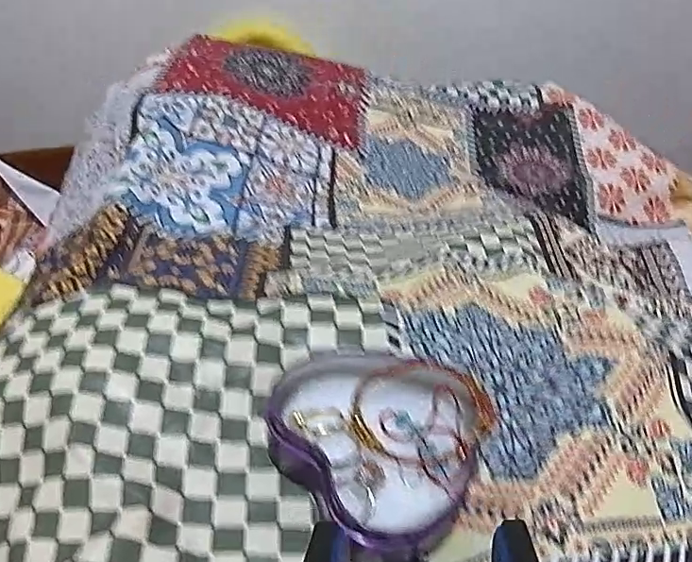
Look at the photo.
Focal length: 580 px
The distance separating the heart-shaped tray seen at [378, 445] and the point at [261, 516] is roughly 6.2 cm.
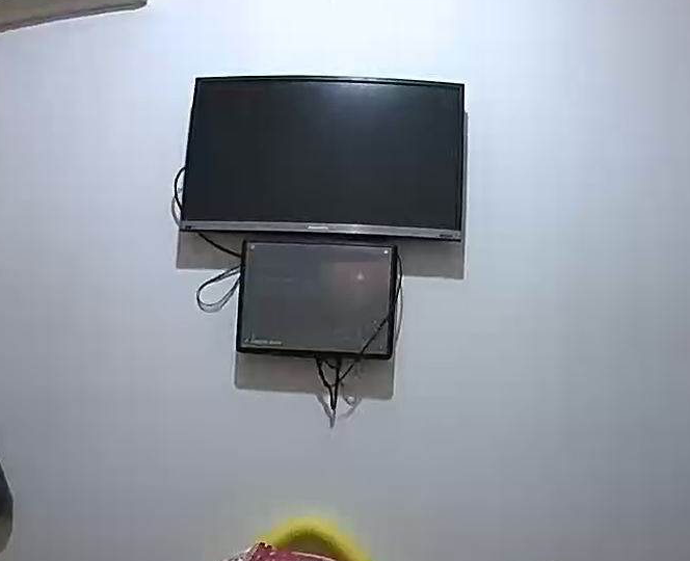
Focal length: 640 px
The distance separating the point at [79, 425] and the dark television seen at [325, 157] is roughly 99.6 cm.
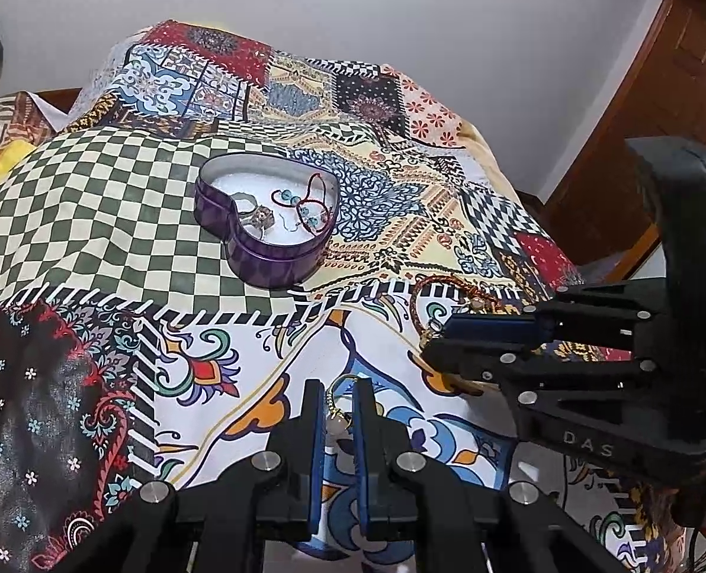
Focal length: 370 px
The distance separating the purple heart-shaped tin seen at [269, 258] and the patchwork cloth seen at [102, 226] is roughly 10.9 cm.
